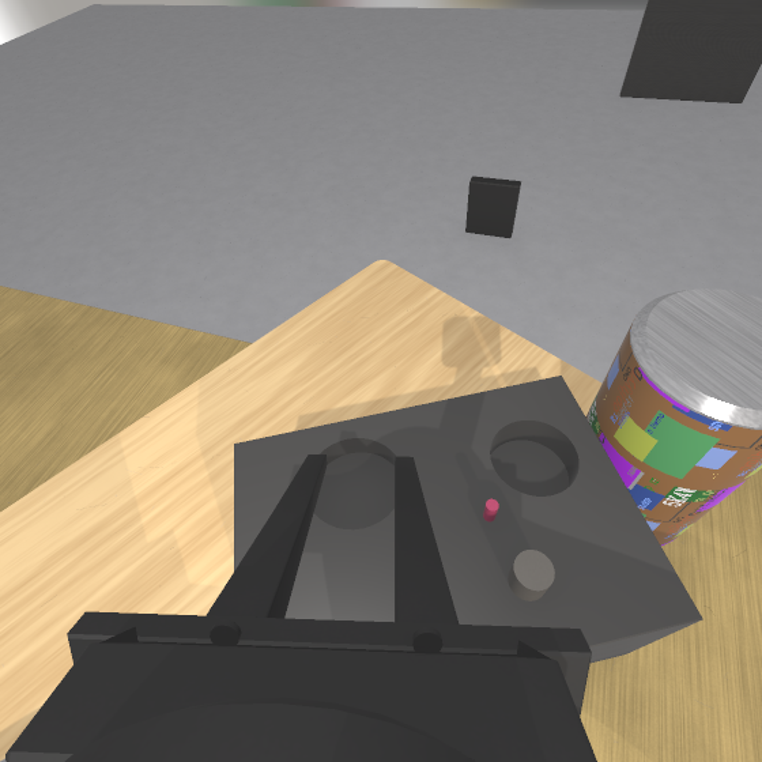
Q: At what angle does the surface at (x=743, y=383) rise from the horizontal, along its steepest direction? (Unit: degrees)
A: 0 deg
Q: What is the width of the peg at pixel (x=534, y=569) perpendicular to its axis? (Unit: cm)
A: 1.3 cm
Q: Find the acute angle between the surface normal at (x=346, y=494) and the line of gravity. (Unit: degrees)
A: 0 deg
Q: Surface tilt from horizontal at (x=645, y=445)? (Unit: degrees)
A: 90 deg
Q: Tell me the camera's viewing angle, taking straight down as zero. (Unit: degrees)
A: 38 deg
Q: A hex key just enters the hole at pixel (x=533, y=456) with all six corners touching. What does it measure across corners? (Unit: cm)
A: 3.6 cm
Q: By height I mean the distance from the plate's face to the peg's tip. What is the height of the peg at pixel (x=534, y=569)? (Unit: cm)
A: 1.3 cm
